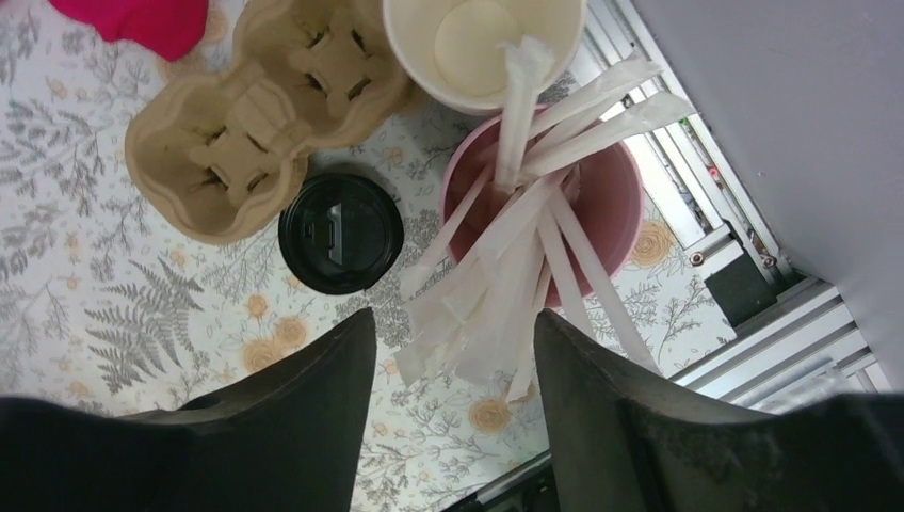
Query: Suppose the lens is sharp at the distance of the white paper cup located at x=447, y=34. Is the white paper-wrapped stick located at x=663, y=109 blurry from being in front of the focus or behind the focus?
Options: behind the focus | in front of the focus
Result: in front of the focus
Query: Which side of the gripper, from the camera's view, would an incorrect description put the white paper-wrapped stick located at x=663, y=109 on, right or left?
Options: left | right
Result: left
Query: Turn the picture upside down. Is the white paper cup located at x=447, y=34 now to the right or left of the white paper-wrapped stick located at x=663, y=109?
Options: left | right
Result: right
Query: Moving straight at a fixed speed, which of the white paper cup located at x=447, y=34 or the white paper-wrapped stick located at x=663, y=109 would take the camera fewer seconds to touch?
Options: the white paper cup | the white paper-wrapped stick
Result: the white paper-wrapped stick
